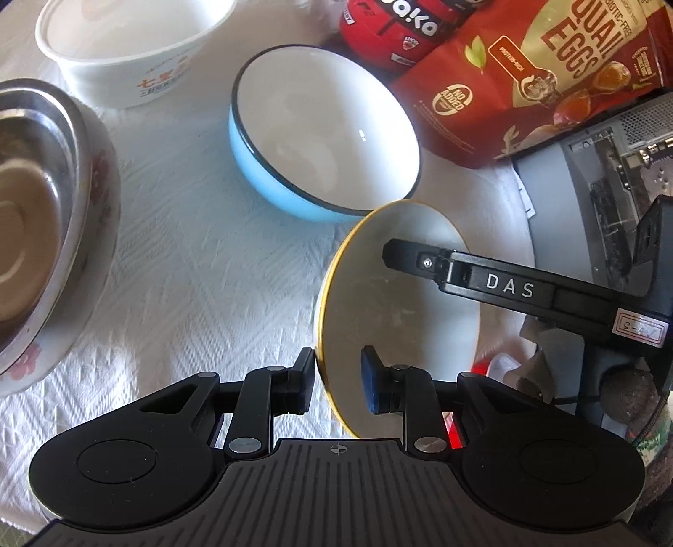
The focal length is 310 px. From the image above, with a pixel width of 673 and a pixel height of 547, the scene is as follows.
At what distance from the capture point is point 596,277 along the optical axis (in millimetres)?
282

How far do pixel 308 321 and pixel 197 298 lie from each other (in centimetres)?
8.1

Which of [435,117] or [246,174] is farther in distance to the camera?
[435,117]

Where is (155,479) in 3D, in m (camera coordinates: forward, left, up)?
(0.044, 0.035, -0.039)

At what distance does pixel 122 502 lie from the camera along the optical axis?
0.04 meters

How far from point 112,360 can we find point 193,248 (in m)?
0.09

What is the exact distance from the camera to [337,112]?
0.753ft

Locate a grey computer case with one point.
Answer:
[610, 168]

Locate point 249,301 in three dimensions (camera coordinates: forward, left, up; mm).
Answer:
(205, 58, -16)

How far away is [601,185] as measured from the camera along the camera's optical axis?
1.204 feet

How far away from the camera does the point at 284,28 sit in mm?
243

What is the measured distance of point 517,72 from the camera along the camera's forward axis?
203 mm

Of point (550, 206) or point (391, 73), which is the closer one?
point (391, 73)

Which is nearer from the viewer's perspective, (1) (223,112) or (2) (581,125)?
(1) (223,112)

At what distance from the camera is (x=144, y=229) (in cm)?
17.4

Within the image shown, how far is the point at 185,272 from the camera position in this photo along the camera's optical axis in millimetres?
185

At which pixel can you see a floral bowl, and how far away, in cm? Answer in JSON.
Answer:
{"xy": [97, 202], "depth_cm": 11.7}

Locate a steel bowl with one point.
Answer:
(25, 211)

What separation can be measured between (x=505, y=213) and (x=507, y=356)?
203mm

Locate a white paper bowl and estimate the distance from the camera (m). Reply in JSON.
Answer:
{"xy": [126, 46], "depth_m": 0.170}

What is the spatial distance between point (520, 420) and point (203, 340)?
0.18 m
